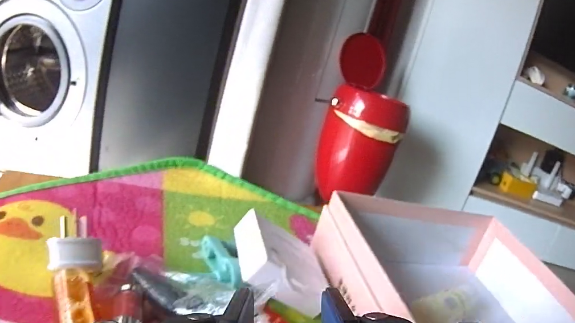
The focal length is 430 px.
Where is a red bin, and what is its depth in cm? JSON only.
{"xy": [365, 125], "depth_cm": 120.1}
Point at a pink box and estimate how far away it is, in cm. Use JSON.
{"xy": [425, 251], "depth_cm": 41.0}
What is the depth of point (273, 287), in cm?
27.5
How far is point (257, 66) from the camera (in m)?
1.138
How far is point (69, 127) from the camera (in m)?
1.218
